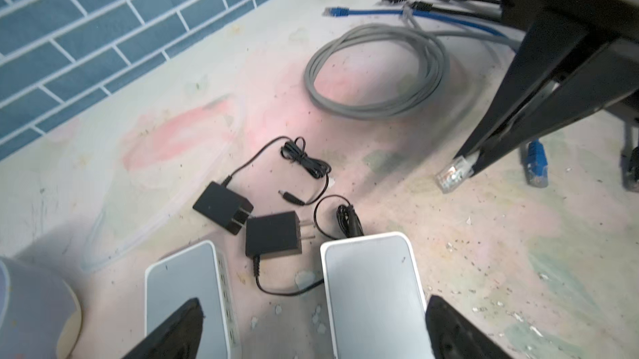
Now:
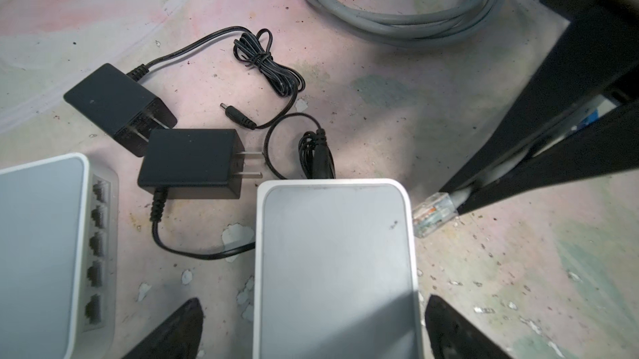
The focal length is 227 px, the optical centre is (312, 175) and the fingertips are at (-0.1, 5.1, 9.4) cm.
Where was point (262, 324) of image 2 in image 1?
[336, 334]
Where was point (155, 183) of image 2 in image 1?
[255, 252]
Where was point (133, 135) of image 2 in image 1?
[234, 223]
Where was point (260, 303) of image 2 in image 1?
[332, 321]
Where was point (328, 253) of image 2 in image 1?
[364, 282]
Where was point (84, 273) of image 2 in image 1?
[226, 313]
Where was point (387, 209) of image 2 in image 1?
[398, 251]
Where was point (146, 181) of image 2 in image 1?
[249, 252]
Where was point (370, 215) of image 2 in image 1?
[385, 256]
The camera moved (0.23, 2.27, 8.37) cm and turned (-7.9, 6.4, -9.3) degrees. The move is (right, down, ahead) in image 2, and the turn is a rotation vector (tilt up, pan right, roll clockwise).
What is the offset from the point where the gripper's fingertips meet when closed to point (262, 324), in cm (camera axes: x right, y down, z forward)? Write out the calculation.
Same point in image 1: (336, 334)
Lens distortion: small, but non-square pixels can throw off triangulation
Depth ~ 9.3 cm
Right of the camera ~ -2.0 cm
Down from the camera ~ 5.7 cm
From the fingertips = (right, down, depth) - fingertips = (-2.0, 5.7, 9.3) - (-0.1, 5.1, 9.4) = (-1.9, 0.6, -0.1) cm
Between the fingers? yes
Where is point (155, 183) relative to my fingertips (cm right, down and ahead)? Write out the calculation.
Same point in image 1: (255, 252)
Lens distortion: small
Without the rotation = (255, 252) rotated by (7.9, -6.4, 9.3) degrees = (220, 209)
Parallax in x = 220 - 155 = 65 px
Pixels from centre = 220 - 312 = -92 px
Depth = (focal length * move right - pixels from centre * move ahead) / parallax = (227 * 0.23 - (-92) * 8.37) / 65 = (52.21 - (-770.04)) / 65 = 822.25 / 65 = 12.7 cm
Right of the camera = (x - centre x) * depth / focal length = (155 - 312) * 12.7 / 227 = -8.8 cm
Down from the camera = (y - centre y) * depth / focal length = (183 - 175) * 12.7 / 227 = 0.4 cm
From the fingertips = (right, down, depth) - fingertips = (-8.8, 0.4, 12.7) - (-0.1, 5.1, 9.4) = (-8.7, -4.7, 3.3) cm
Between the fingers? no
